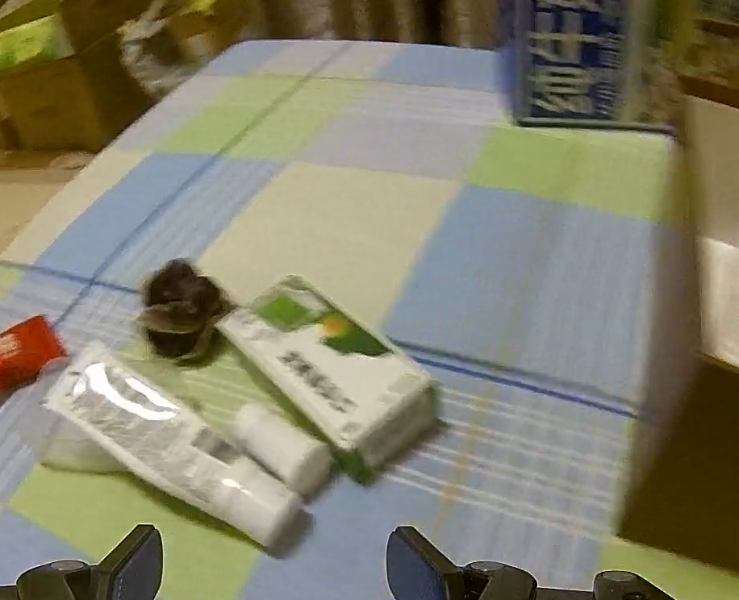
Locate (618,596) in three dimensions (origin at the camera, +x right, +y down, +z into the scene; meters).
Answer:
(0.040, 0.042, 0.078)

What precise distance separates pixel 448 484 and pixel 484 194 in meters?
0.235

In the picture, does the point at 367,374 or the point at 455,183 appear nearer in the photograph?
the point at 367,374

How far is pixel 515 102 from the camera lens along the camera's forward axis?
492 millimetres

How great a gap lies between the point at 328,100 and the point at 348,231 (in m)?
0.217

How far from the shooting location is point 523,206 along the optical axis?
0.420 metres

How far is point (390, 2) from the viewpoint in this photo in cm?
143.8

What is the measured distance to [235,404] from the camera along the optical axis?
311 millimetres

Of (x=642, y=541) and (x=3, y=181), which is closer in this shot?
(x=642, y=541)

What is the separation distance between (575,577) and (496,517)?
0.151ft

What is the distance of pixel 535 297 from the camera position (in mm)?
354

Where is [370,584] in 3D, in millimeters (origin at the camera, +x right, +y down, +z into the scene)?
(3, 118, 234)

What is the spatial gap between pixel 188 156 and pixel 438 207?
0.777ft

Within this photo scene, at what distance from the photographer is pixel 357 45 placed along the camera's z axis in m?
0.678

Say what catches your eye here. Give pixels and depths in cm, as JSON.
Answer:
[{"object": "tube", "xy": [179, 442], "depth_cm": 25.6}]

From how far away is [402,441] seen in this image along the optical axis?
28.1 cm

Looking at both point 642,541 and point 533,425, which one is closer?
point 642,541

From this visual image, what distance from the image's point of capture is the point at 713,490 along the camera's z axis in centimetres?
19.7
